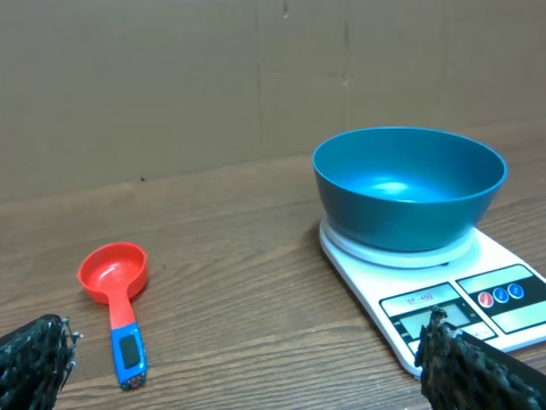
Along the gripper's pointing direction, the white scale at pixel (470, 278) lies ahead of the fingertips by 18 cm.
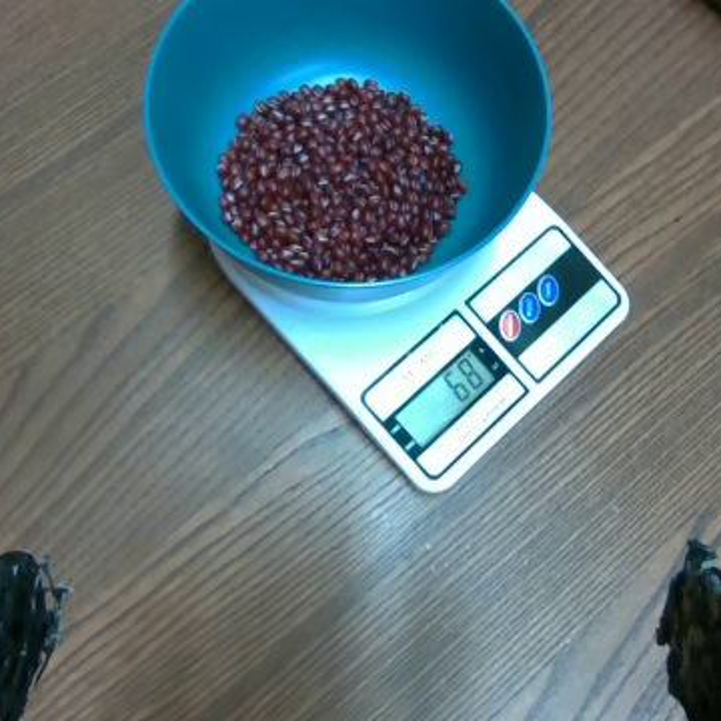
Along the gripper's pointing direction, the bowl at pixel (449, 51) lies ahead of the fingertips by 28 cm.
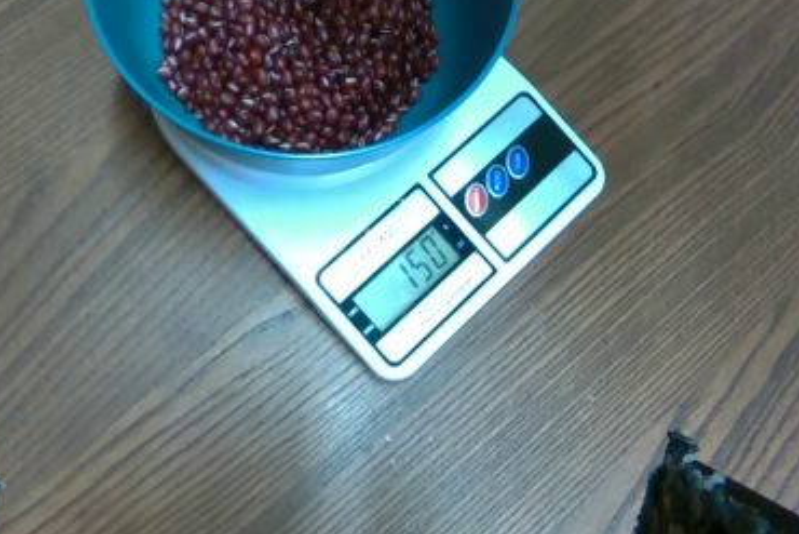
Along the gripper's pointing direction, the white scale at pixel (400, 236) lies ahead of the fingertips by 22 cm.
